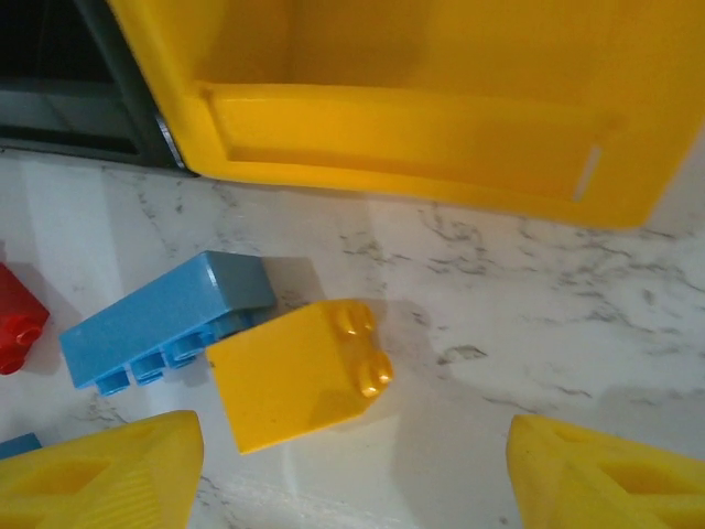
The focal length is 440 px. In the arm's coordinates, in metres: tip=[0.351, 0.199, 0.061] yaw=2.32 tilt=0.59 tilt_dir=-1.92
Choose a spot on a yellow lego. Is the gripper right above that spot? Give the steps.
Yellow lego: at (304, 371)
Spot straight below the gripper: (399, 393)
Error right in the image ≈ -0.019 m
Error up in the image ≈ 0.010 m
Image right, in the arm's axes = (cos(yaw), sin(yaw)) = (cos(2.32), sin(2.32)) = (-0.681, 0.732)
Image up, in the arm's axes = (-sin(yaw), cos(yaw)) = (-0.732, -0.681)
Move = error right × image right + error up × image up = -0.019 × (-0.681, 0.732) + 0.010 × (-0.732, -0.681) = (0.006, -0.021) m
New position = tip + move = (0.351, 0.199) + (0.006, -0.021) = (0.357, 0.178) m
Distance to move = √(0.006² + (-0.021)²) = 0.022 m
Lined up (within 0.02 m)? 0.022 ≥ 0.02, so no
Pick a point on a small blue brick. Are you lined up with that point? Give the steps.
Small blue brick: at (214, 297)
Spot straight below the gripper: (399, 393)
Error right in the image ≈ -0.048 m
Error up in the image ≈ 0.029 m
Image right, in the arm's axes = (cos(yaw), sin(yaw)) = (cos(2.32), sin(2.32)) = (-0.681, 0.732)
Image up, in the arm's axes = (-sin(yaw), cos(yaw)) = (-0.732, -0.681)
Move = error right × image right + error up × image up = -0.048 × (-0.681, 0.732) + 0.029 × (-0.732, -0.681) = (0.011, -0.055) m
New position = tip + move = (0.351, 0.199) + (0.011, -0.055) = (0.362, 0.144) m
Distance to move = √(0.011² + (-0.055)²) = 0.056 m
Lined up (within 0.02 m)? 0.056 ≥ 0.02, so no
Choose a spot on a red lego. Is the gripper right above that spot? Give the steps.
Red lego: at (23, 314)
Spot straight below the gripper: (399, 393)
Error right in the image ≈ -0.151 m
Error up in the image ≈ 0.023 m
Image right, in the arm's axes = (cos(yaw), sin(yaw)) = (cos(2.32), sin(2.32)) = (-0.681, 0.732)
Image up, in the arm's axes = (-sin(yaw), cos(yaw)) = (-0.732, -0.681)
Move = error right × image right + error up × image up = -0.151 × (-0.681, 0.732) + 0.023 × (-0.732, -0.681) = (0.086, -0.126) m
New position = tip + move = (0.351, 0.199) + (0.086, -0.126) = (0.437, 0.073) m
Distance to move = √(0.086² + (-0.126)²) = 0.153 m
Lined up (within 0.02 m)? 0.153 ≥ 0.02, so no
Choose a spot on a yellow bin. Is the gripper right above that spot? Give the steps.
Yellow bin: at (554, 109)
Spot straight below the gripper: (399, 393)
Error right in the image ≈ 0.042 m
Error up in the image ≈ 0.067 m
Image right, in the arm's axes = (cos(yaw), sin(yaw)) = (cos(2.32), sin(2.32)) = (-0.681, 0.732)
Image up, in the arm's axes = (-sin(yaw), cos(yaw)) = (-0.732, -0.681)
Move = error right × image right + error up × image up = 0.042 × (-0.681, 0.732) + 0.067 × (-0.732, -0.681) = (-0.078, -0.015) m
New position = tip + move = (0.351, 0.199) + (-0.078, -0.015) = (0.273, 0.184) m
Distance to move = √((-0.078)² + (-0.015)²) = 0.079 m
Lined up (within 0.02 m)? 0.079 ≥ 0.02, so no
